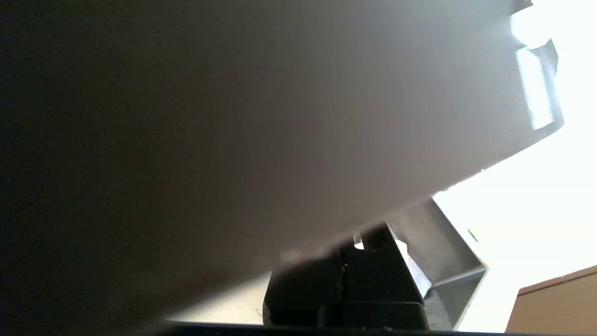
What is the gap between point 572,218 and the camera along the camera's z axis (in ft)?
2.885
